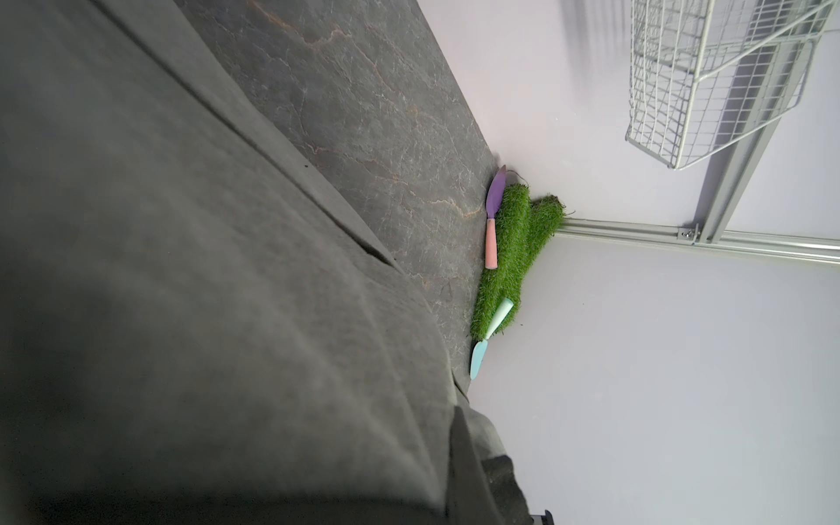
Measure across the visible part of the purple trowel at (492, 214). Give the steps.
Actual size ≈ 19.6 cm
Edge pixels: (488, 268), (497, 172)
Apparent size = √((497 - 488)² + (268 - 172)²) = 96 px
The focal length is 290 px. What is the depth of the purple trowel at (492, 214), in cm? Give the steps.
Distance from the camera = focal length × actual size / apparent size = 290 × 19.6 / 96 = 59.2 cm
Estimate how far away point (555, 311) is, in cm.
74.9
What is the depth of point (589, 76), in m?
0.428
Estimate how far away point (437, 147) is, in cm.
47.6
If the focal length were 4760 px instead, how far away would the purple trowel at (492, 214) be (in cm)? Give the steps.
Distance from the camera = focal length × actual size / apparent size = 4760 × 19.6 / 96 = 971.8 cm
